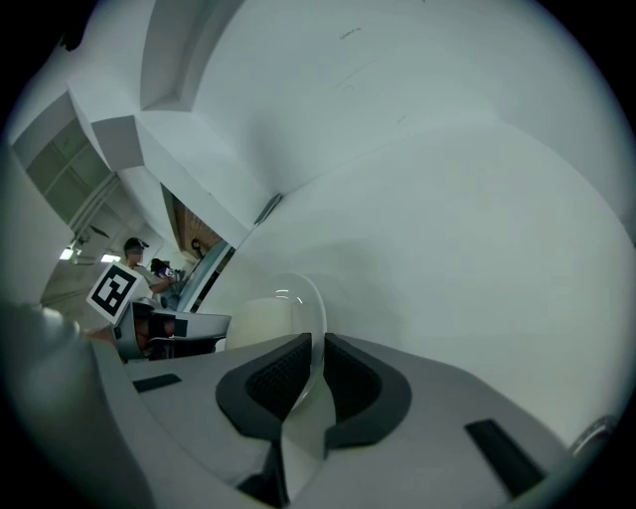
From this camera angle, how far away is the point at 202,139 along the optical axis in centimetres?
40.5

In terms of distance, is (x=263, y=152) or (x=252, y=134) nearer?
(x=252, y=134)

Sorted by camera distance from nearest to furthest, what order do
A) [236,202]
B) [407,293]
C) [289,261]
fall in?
[407,293] → [289,261] → [236,202]

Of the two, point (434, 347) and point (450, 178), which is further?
point (450, 178)

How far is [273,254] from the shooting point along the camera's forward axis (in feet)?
0.99

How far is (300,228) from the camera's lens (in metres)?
0.30

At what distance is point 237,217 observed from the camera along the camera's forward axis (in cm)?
54.4

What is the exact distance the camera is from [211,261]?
1.21 meters

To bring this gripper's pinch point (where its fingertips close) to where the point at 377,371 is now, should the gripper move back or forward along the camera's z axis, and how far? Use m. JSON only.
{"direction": "back", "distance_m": 0.048}

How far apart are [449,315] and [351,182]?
0.29 meters

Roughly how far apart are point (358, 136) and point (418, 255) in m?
0.37

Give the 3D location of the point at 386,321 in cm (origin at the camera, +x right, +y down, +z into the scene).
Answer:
(5.1, 4.9, 10.6)

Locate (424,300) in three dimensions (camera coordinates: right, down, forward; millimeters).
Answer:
(79, 32, 97)

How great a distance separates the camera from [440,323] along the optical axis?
0.265 ft

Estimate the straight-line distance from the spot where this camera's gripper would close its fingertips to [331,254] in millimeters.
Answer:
106

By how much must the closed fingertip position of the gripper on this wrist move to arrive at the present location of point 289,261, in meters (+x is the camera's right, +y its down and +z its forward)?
(-0.042, -0.047, 0.138)

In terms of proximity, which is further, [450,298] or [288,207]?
[288,207]

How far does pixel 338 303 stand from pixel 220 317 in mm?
130

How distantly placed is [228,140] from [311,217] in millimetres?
530

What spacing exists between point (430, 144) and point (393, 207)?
0.20 meters

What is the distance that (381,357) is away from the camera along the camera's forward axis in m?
0.07

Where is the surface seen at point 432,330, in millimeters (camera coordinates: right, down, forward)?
(77, 49, 82)

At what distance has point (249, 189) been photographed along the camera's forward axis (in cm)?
57.4

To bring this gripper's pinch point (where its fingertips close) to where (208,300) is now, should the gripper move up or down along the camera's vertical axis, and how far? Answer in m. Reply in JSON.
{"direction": "down", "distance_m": 0.082}

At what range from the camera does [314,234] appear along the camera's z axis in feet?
0.82

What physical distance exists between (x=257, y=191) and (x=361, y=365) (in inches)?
27.66

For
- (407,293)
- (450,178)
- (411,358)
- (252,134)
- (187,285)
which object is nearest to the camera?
(411,358)
